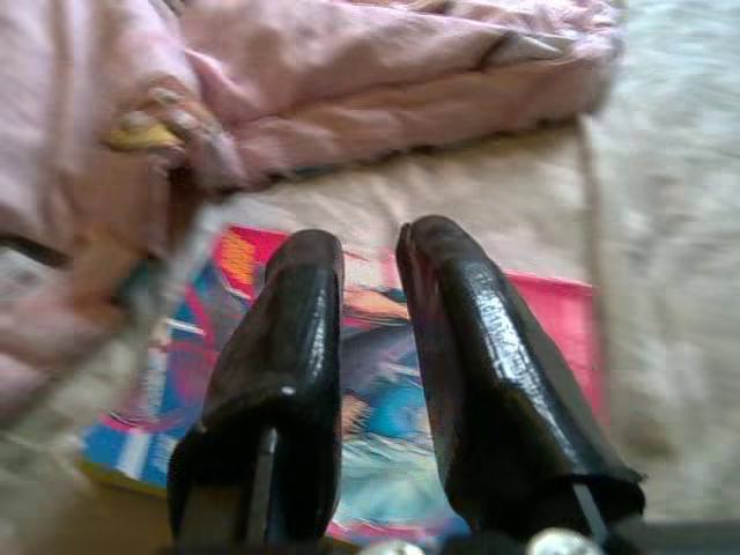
farther item, point 436,29 vs point 237,271: point 436,29
point 712,435 camera range: 20.3 cm
point 562,53 vs point 436,537 nearer camera: point 436,537
range to point 222,213: 29.7 cm
lens-to-point 346,106 distance: 32.6 cm
